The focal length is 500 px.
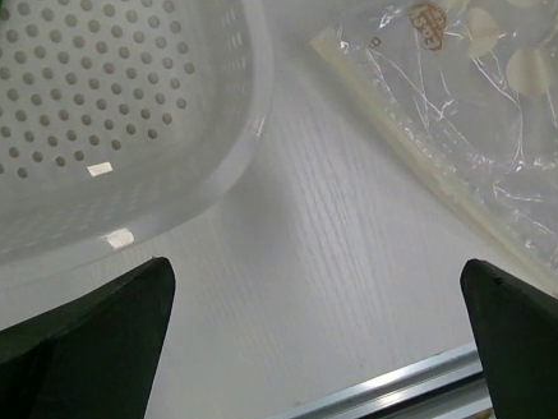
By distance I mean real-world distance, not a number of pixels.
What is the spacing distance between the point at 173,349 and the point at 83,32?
0.632ft

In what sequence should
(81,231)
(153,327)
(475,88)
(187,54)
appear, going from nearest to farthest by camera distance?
1. (153,327)
2. (81,231)
3. (187,54)
4. (475,88)

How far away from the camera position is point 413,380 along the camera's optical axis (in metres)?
0.336

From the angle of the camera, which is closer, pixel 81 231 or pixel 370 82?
pixel 81 231

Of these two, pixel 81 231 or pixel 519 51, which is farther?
pixel 519 51

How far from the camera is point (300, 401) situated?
32.9 cm

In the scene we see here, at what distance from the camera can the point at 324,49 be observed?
0.290m

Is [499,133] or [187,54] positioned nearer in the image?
[187,54]

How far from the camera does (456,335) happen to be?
0.335 m

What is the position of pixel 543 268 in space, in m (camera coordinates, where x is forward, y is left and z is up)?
(0.336, -0.187, -0.042)

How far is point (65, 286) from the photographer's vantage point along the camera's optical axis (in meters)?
0.305

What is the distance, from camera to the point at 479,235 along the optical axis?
32.8cm

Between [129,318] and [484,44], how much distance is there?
288mm

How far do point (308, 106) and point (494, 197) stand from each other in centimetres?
14.1

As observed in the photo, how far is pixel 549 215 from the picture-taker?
13.04 inches

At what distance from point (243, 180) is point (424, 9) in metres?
0.154

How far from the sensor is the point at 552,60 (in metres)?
0.317

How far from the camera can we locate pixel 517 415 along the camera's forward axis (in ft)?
0.348

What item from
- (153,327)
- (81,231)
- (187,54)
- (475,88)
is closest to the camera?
(153,327)

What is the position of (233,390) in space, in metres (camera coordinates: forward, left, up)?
(0.323, 0.029, -0.116)

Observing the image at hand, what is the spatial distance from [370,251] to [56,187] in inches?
7.56

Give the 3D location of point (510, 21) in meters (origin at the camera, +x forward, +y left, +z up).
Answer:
(0.309, -0.150, 0.123)

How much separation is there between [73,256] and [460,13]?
0.864ft
